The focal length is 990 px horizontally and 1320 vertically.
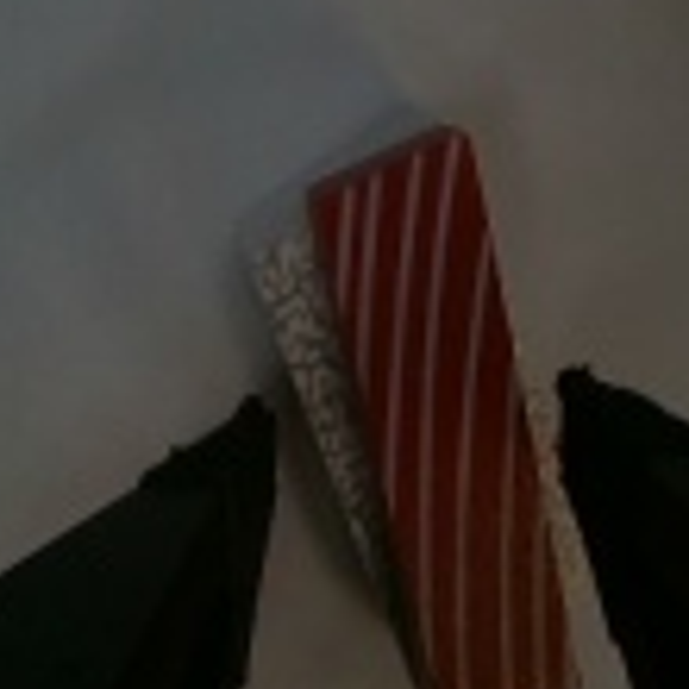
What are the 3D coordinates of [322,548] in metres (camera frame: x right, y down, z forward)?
(-0.004, 0.030, 0.195)

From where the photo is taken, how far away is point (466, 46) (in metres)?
0.18

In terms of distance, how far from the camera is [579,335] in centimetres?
19.8

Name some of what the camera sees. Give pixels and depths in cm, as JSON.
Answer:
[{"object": "white sheet", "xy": [128, 40], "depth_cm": 16.7}]

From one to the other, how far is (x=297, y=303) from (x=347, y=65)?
0.03 m

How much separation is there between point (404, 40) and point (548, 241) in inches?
1.65

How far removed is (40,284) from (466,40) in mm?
83

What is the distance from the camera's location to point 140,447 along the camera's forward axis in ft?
0.60

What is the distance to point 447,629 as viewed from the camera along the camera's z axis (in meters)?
0.17

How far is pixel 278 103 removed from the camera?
175 mm

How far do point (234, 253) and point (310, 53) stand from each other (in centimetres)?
3.0

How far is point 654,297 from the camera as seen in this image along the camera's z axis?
0.655 ft

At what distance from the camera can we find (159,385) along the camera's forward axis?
0.597 ft

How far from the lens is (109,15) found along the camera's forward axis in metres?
0.17

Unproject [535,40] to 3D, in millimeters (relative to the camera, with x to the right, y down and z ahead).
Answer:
(36, -43, 182)
